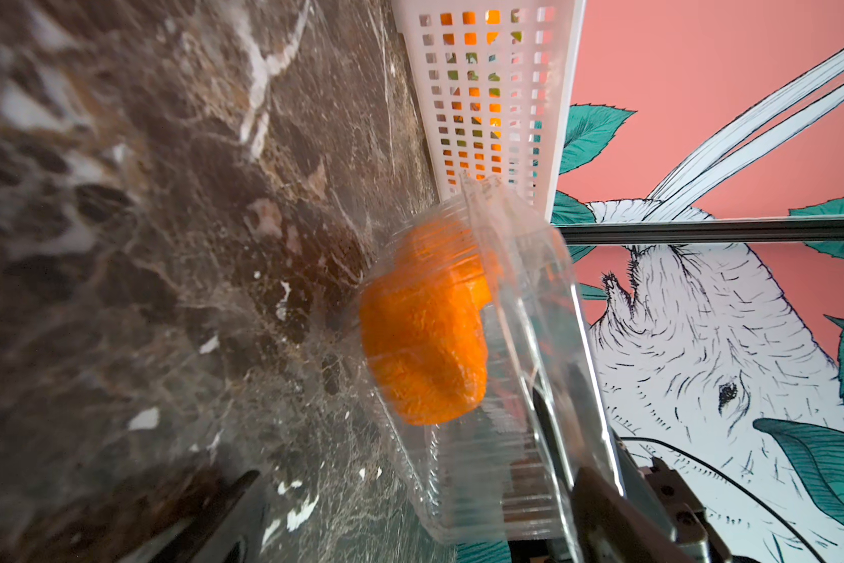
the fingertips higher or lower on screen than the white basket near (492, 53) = lower
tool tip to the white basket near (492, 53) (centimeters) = 22.2
